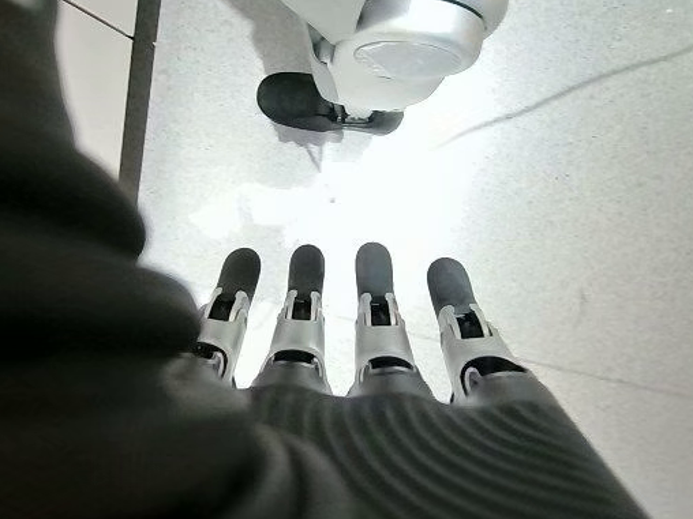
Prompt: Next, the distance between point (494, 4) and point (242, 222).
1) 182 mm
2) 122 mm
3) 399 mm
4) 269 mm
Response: 3

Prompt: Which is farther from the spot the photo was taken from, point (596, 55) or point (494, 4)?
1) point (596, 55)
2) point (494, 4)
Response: 1

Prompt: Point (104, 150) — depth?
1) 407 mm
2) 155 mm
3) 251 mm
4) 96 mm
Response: 1

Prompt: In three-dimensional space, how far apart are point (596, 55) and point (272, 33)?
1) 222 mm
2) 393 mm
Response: 2

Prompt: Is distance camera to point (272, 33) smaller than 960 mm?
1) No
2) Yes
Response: 2

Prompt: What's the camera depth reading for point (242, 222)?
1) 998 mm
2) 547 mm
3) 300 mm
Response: 2

